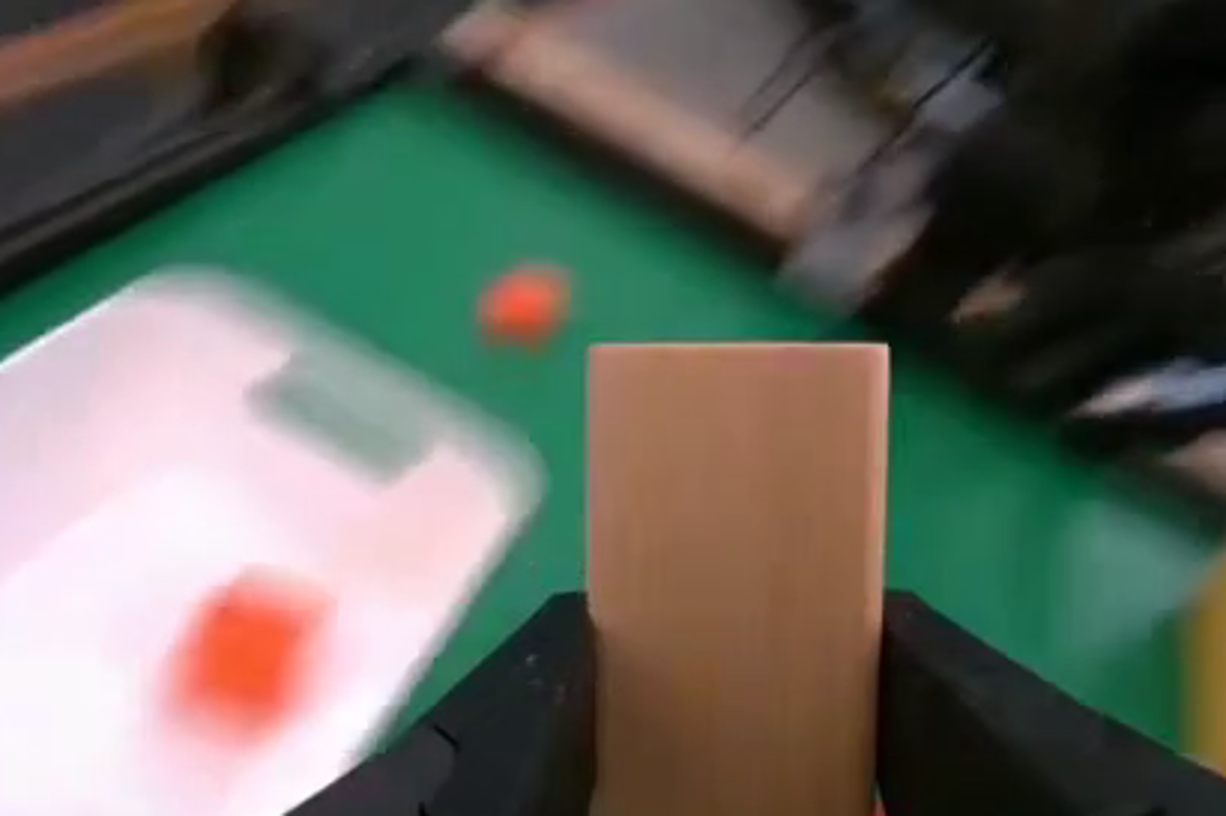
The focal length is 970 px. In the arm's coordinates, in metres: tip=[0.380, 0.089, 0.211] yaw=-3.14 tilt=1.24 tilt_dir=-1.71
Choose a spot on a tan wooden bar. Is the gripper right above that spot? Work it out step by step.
Tan wooden bar: at (737, 629)
Going straight down, the gripper lands at: (722, 656)
Offset right in the image ≈ -0.005 m
Offset up in the image ≈ -0.008 m (as if seen from straight overhead; perspective puts the point's pixel above the landing spot)
Image right, in the arm's axes = (cos(yaw), sin(yaw)) = (cos(-3.14), sin(-3.14)) = (-1.000, -0.002)
Image up, in the arm's axes = (-sin(yaw), cos(yaw)) = (0.002, -1.000)
Move = offset right · image right + offset up · image up = -0.005 · (-1.000, -0.002) + (-0.008) · (0.002, -1.000) = (0.005, 0.008) m
New position = tip + move = (0.380, 0.089) + (0.005, 0.008) = (0.385, 0.097) m
Length of the move = √(0.005² + 0.008²) = 0.009 m
Lined up (within 0.02 m)? 0.009 < 0.02, so yes
